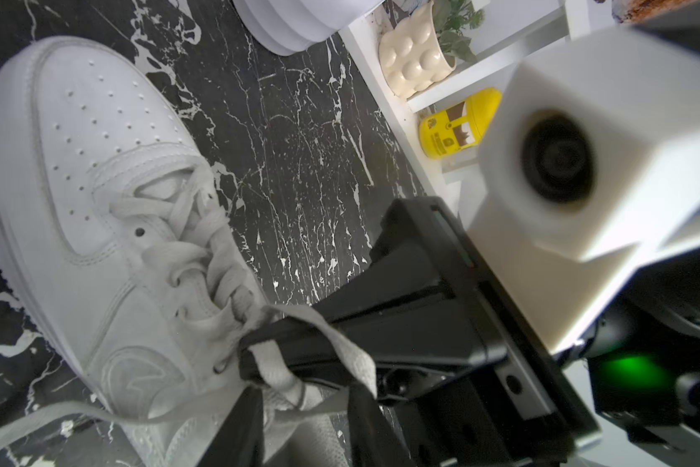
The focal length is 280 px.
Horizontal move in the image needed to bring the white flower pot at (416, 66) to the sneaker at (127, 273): left.
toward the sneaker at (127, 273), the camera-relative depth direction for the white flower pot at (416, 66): closer
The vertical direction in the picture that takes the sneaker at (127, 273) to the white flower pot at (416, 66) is up.
